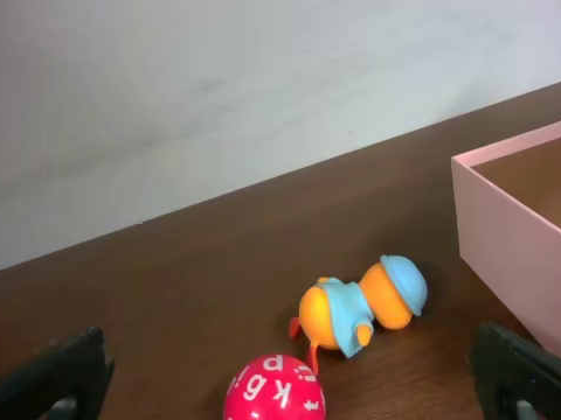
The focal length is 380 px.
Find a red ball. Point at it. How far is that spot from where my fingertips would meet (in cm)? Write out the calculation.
Where the fingertips would meet: pixel (290, 345), depth ≈ 9.5 cm
Red ball: pixel (275, 392), depth ≈ 21.2 cm
Forward = object depth - fingertip depth = 21.2 - 9.5 = 11.7 cm
Right of the fingertips ≈ -1.0 cm
Down from the fingertips ≈ 6.8 cm
Total distance = √(forward² + right² + down²) = √(11.7² + (-1.0)² + 6.8²) = 13.6 cm
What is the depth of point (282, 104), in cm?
57.8
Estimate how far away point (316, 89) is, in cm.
57.2
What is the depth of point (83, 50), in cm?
51.8
